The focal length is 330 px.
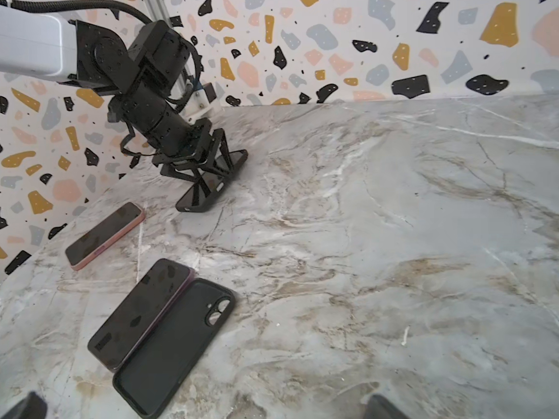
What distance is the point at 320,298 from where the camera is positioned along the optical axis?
352 millimetres

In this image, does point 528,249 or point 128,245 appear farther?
point 128,245

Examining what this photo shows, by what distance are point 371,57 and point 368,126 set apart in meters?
0.135

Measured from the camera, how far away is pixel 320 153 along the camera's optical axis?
21.78 inches

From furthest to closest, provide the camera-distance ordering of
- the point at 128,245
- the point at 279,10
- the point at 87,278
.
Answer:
the point at 279,10
the point at 128,245
the point at 87,278

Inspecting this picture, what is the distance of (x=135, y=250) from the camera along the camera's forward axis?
0.478 metres

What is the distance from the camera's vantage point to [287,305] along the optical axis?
13.85 inches

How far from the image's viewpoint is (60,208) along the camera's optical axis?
2.103 ft

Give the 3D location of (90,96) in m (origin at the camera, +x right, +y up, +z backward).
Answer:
(-0.424, 0.241, -0.670)

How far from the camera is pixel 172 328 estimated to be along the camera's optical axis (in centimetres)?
35.2

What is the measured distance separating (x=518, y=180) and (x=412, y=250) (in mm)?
138

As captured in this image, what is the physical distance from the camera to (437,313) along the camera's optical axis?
319mm

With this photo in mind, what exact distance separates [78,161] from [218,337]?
0.557 metres

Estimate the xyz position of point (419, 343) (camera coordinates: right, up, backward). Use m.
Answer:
(0.110, -0.105, -0.301)

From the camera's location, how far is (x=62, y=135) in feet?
2.065

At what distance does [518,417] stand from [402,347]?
0.246ft

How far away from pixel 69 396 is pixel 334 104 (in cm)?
61.9

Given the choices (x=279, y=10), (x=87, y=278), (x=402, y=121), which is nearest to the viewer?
(x=87, y=278)

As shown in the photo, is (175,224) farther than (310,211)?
Yes

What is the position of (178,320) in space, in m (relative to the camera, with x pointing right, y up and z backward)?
(-0.118, -0.122, -0.359)

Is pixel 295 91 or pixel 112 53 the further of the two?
pixel 295 91

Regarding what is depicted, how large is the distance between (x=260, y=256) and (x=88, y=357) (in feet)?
0.791

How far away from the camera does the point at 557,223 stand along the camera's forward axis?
1.203 feet
